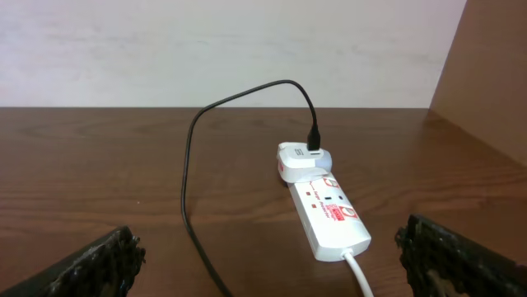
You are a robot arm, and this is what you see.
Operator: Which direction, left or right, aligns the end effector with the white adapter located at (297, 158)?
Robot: right
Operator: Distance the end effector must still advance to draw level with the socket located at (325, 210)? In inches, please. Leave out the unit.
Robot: 7.1
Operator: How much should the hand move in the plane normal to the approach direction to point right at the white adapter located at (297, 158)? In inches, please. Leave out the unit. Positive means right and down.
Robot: [1.8, 3.5]
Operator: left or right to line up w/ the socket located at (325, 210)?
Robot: right
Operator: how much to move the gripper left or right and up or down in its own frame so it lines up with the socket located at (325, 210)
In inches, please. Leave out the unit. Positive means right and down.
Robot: [2.9, 4.9]
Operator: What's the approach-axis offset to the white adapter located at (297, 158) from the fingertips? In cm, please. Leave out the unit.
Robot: 24.1
